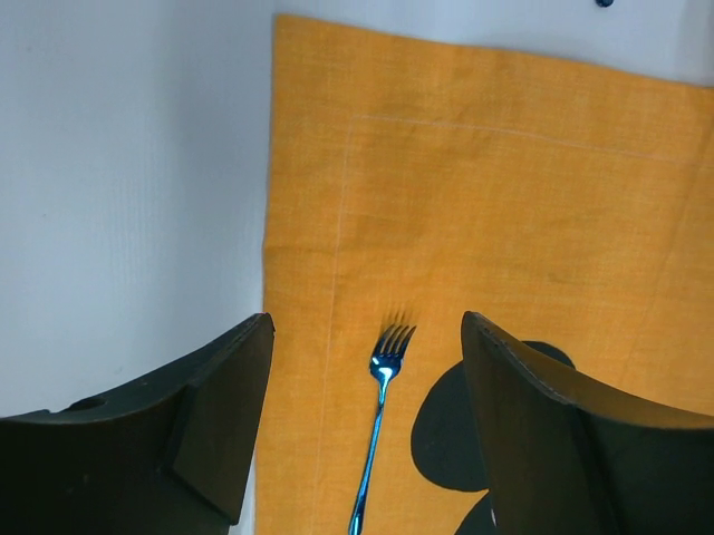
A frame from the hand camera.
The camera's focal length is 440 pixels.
* **the spot at pixel (x=322, y=346) depth:** 30 centimeters
* **measured depth of the spot at pixel (x=256, y=157):** 25 centimeters
* **the spot at pixel (x=322, y=346) / the spot at pixel (x=632, y=327) distance:** 24 centimeters
* **how much farther the spot at pixel (x=632, y=327) is than the spot at pixel (x=339, y=305):** 4 centimeters
* **the spot at pixel (x=523, y=145)/the spot at pixel (x=389, y=420) farther from lens:** The spot at pixel (x=389, y=420)
* **range to the spot at pixel (x=276, y=366):** 29 centimeters
* **3D dist the spot at pixel (x=389, y=420) to the spot at pixel (x=276, y=366):** 10 centimeters
